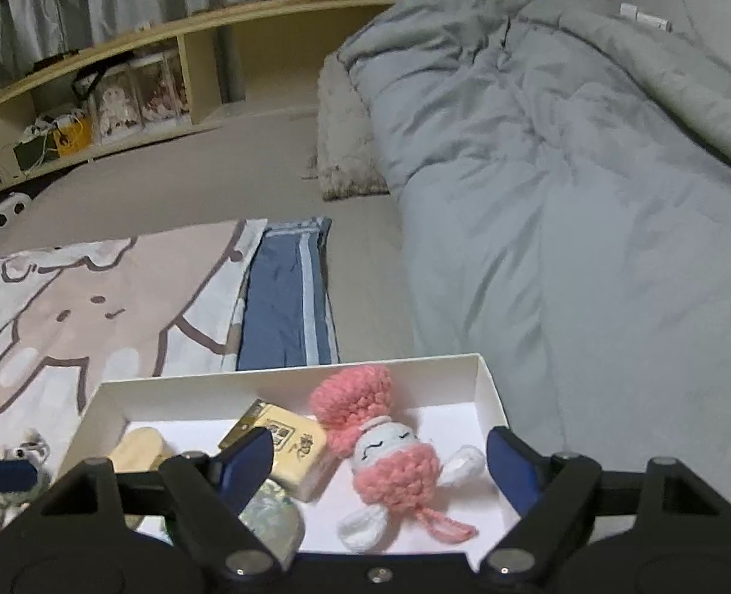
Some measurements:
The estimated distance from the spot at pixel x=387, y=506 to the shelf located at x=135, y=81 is 49.3 inches.
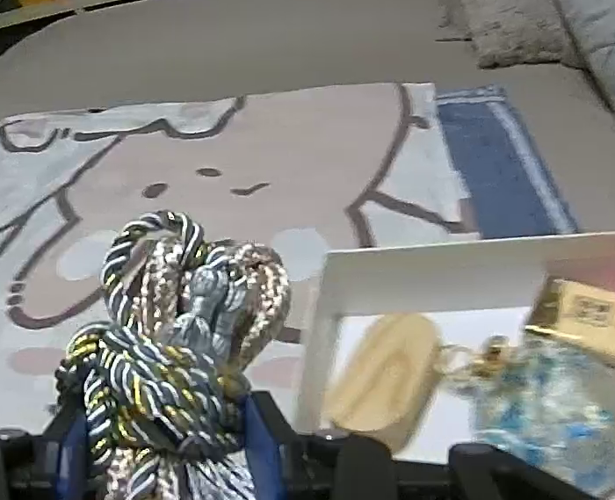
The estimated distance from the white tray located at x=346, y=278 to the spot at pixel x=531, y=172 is 8.7 inches.
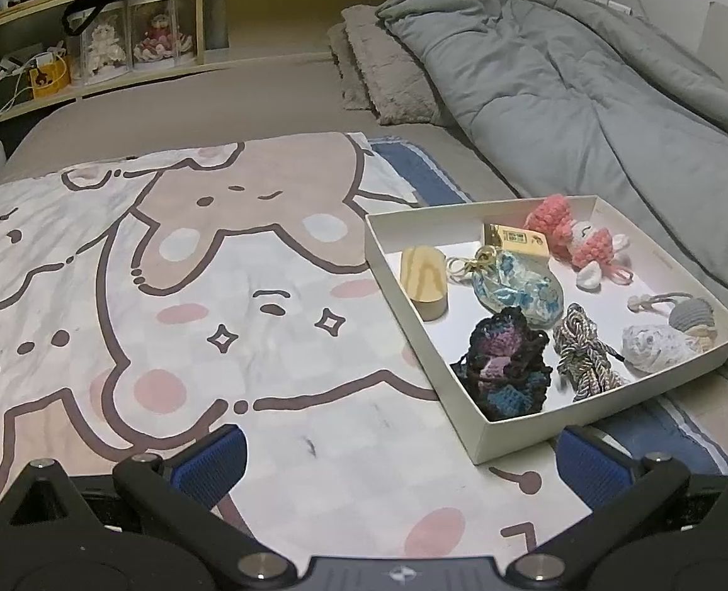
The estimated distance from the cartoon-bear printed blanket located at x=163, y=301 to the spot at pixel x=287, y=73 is 32.8 inches.
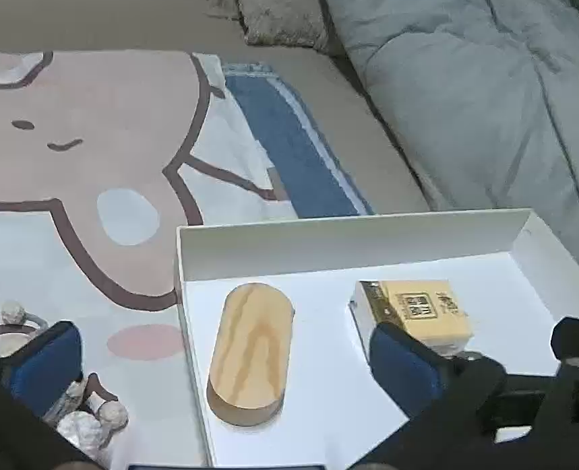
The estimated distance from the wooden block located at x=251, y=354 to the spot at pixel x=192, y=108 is 11.0 inches.
